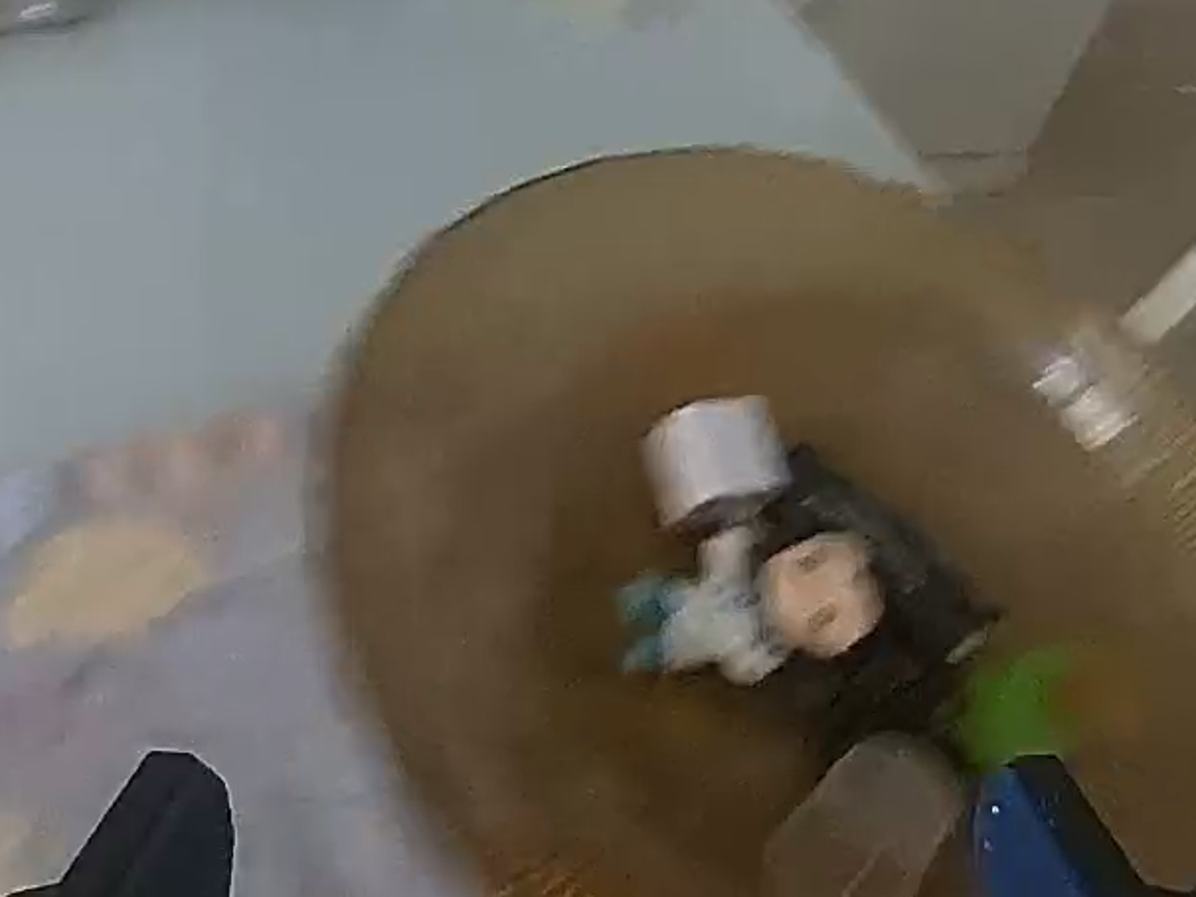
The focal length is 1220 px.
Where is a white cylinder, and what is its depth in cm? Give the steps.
Position in the image: (712, 457)
Endpoints: (647, 477), (778, 433)
Size in pixels = sqrt((778 - 647)^2 + (477 - 433)^2) = 138 px
Real size: about 3.9 cm
Distance from the camera = focal length * real size / size in pixels = 1220 * 3.9 / 138 = 34.5 cm
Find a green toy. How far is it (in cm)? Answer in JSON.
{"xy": [1021, 702], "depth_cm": 31.4}
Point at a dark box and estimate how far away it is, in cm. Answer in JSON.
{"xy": [900, 593], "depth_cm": 34.2}
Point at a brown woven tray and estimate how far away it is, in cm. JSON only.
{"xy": [505, 394], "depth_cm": 33.0}
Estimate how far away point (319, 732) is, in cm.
28.9
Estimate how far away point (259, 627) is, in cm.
30.2
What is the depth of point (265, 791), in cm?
27.6
